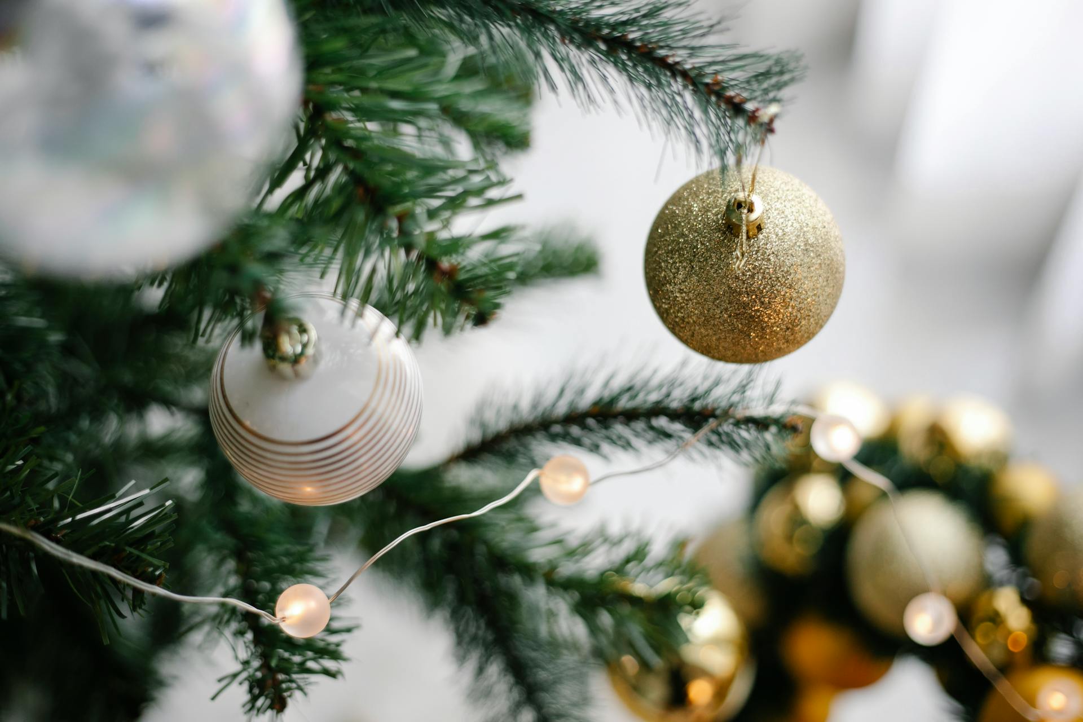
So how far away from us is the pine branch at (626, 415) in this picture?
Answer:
~35.3 centimeters
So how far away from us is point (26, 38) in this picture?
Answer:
~23.5 centimeters
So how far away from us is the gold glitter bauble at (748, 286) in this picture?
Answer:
~29.3 centimeters
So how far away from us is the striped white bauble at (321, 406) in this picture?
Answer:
~27.6 centimeters
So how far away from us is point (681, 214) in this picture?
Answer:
~30.3 centimeters
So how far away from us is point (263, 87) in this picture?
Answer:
~24.9 centimeters
